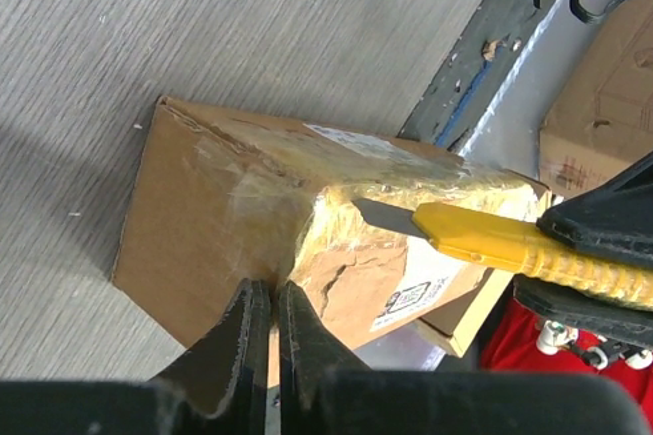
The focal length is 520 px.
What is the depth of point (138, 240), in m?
0.178
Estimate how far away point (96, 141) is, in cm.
16.1
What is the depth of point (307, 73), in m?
0.224
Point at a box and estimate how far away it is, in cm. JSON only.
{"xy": [635, 92], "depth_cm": 52.4}
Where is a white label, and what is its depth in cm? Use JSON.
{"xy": [431, 272], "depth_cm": 22.4}
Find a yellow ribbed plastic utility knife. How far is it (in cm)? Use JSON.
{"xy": [472, 236], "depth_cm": 13.2}
